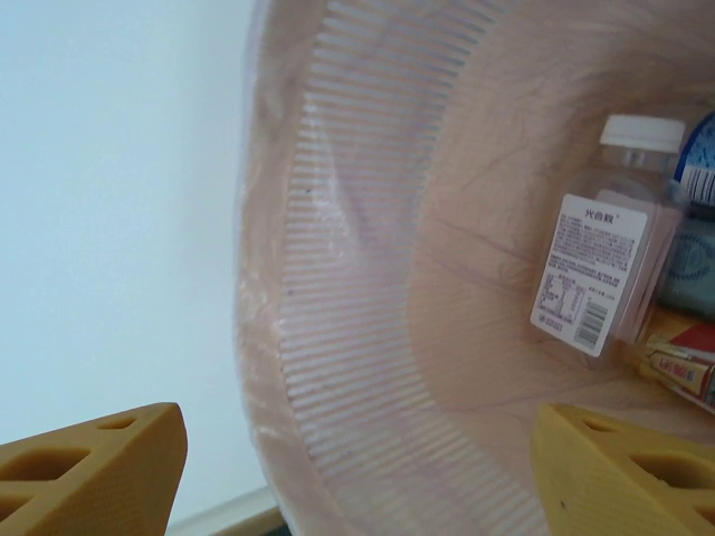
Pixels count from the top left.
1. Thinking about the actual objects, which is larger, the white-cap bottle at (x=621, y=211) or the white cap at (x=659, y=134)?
The white-cap bottle.
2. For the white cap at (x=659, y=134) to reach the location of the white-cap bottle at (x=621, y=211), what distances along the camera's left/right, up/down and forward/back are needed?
Left by 2cm / down by 4cm / forward by 0cm.
